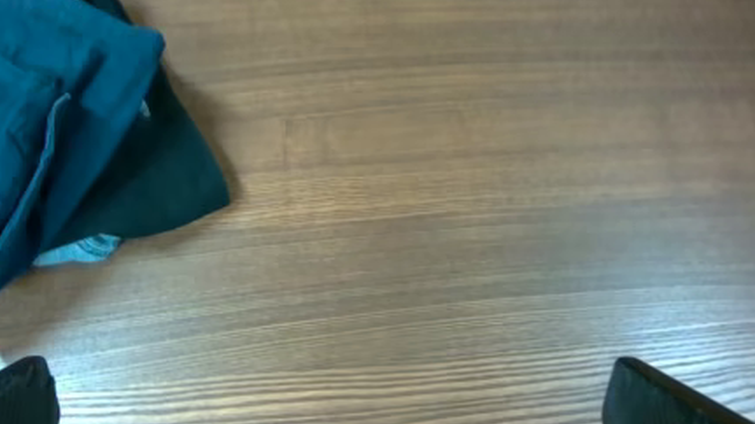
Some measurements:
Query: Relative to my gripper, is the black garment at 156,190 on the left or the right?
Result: left
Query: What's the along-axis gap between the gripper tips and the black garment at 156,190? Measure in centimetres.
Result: 31.9 centimetres
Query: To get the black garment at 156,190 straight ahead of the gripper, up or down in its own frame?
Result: down
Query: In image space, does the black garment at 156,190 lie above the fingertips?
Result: yes
